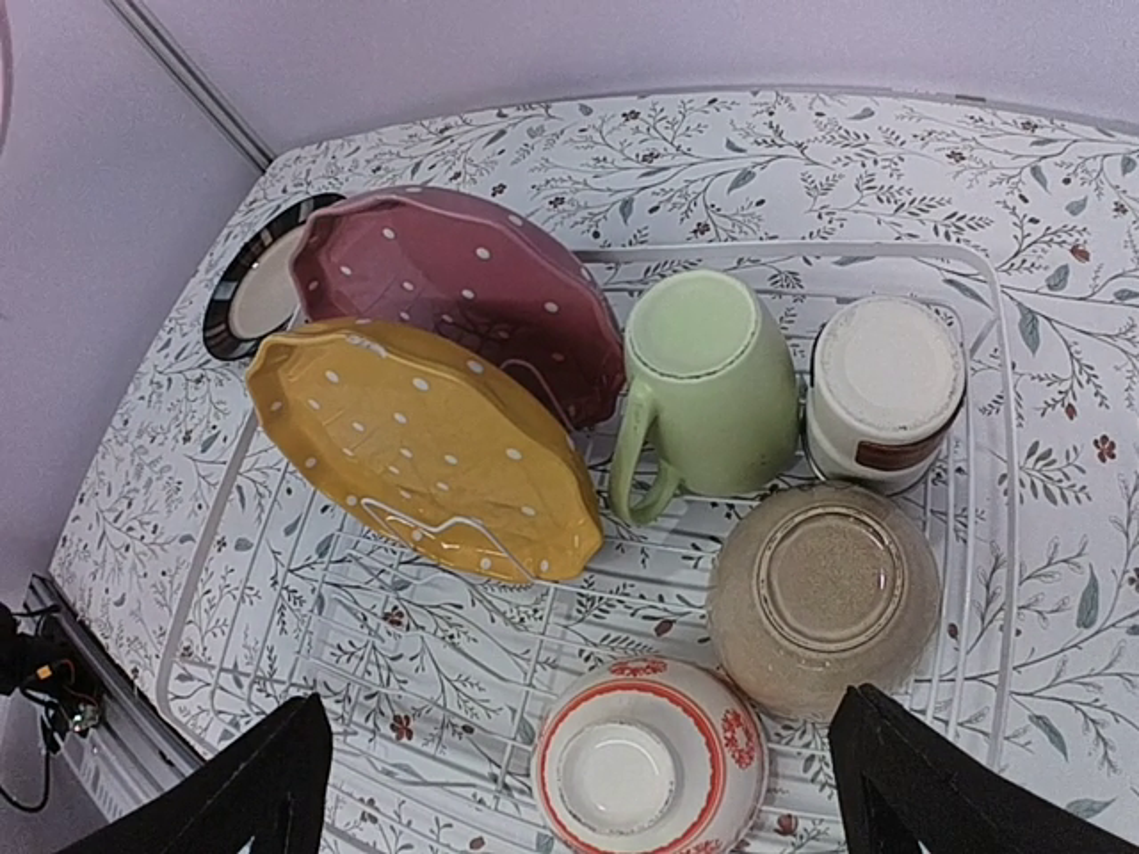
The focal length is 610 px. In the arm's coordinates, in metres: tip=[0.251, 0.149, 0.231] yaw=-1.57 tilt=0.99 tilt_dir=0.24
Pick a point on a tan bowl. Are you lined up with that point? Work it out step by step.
Tan bowl: pixel (824, 604)
Spot straight below the gripper: (714, 725)
Error right in the picture ≈ 0.049 m
Error up in the picture ≈ 0.042 m
Picture right, in the arm's axes = (cos(yaw), sin(yaw)) = (cos(-1.57), sin(-1.57)) = (0.001, -1.000)
Picture up, in the arm's axes = (-sin(yaw), cos(yaw)) = (1.000, 0.001)
Move = error right · picture right + error up · picture up = 0.049 · (0.001, -1.000) + 0.042 · (1.000, 0.001) = (0.042, -0.049) m
Goal = tip + move = (0.251, 0.149) + (0.042, -0.049) = (0.293, 0.100) m
Distance to move = √(0.042² + (-0.049)²) = 0.065 m
Lined up (within 0.02 m)? 0.065 ≥ 0.02, so no
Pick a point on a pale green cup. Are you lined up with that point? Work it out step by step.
Pale green cup: pixel (714, 390)
Spot straight below the gripper: (714, 725)
Error right in the picture ≈ 0.020 m
Error up in the picture ≈ 0.123 m
Picture right, in the arm's axes = (cos(yaw), sin(yaw)) = (cos(-1.57), sin(-1.57)) = (0.001, -1.000)
Picture up, in the arm's axes = (-sin(yaw), cos(yaw)) = (1.000, 0.001)
Move = error right · picture right + error up · picture up = 0.020 · (0.001, -1.000) + 0.123 · (1.000, 0.001) = (0.123, -0.020) m
Goal = tip + move = (0.251, 0.149) + (0.123, -0.020) = (0.374, 0.129) m
Distance to move = √(0.123² + (-0.020)²) = 0.125 m
Lined up (within 0.02 m)? 0.125 ≥ 0.02, so no
